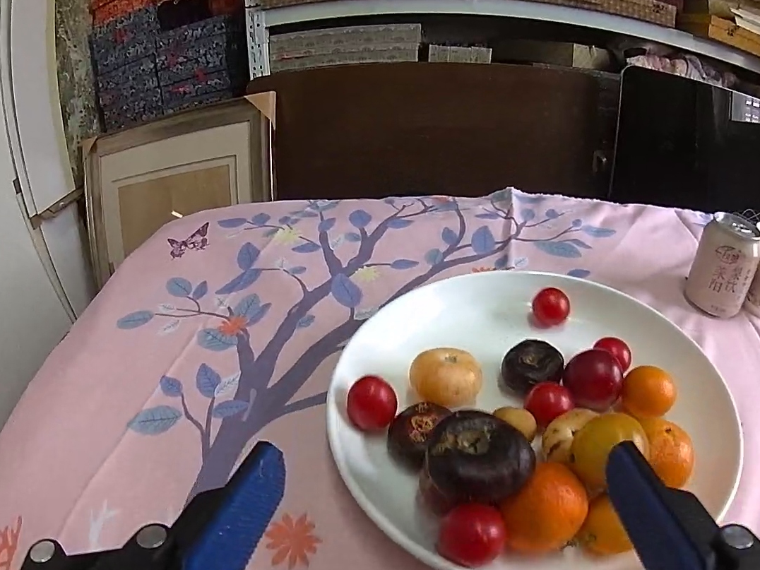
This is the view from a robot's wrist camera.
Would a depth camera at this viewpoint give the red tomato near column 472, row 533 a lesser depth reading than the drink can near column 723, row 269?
yes
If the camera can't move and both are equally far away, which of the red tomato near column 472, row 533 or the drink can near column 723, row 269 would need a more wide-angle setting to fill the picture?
the drink can
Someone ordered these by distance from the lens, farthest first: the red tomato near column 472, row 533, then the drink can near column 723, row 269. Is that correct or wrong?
wrong
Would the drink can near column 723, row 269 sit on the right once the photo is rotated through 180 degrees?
no
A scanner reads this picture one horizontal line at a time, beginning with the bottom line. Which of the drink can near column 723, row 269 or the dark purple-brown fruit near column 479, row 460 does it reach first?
the dark purple-brown fruit
